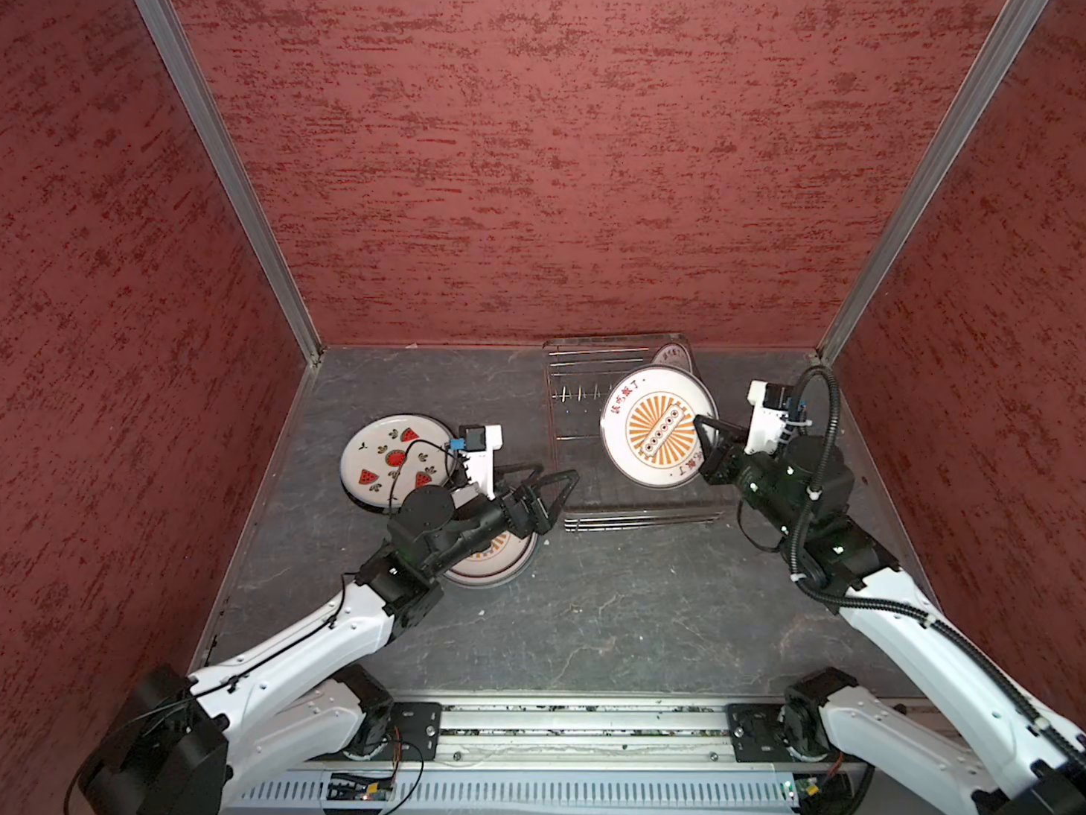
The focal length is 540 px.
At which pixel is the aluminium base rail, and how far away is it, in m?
(473, 734), 0.763 m
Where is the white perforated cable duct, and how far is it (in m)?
(415, 793), 0.707 m
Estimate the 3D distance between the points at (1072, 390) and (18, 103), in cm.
128.5
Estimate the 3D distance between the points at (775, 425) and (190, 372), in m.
0.868
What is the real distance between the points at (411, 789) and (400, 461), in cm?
50.9
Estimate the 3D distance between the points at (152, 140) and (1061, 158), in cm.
125.7
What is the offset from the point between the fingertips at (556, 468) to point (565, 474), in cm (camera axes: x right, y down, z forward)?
1.0, 0.1, -5.3
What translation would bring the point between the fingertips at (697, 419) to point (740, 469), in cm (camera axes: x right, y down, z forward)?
2.7, 5.9, -9.5
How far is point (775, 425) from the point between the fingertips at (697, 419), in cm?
12.5
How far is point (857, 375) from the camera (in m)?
1.189
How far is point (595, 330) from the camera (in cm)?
125.0
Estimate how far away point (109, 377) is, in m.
0.691
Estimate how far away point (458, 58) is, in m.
0.809
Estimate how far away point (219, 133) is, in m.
0.887
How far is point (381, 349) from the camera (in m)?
1.251
